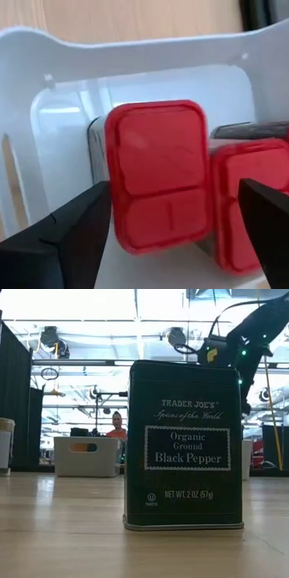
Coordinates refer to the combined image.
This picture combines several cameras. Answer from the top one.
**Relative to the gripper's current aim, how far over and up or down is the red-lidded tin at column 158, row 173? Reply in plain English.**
I'd say 0.2 inches to the left and 0.3 inches up.

